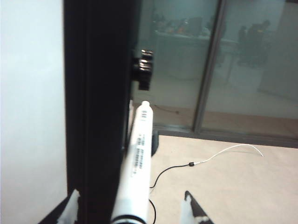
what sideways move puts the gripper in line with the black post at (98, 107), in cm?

It comes to 1.9 centimetres to the left.

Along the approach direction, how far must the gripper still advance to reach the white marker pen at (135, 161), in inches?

0.7 inches from the fingertips.

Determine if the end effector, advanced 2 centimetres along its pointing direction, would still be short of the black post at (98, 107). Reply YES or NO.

YES

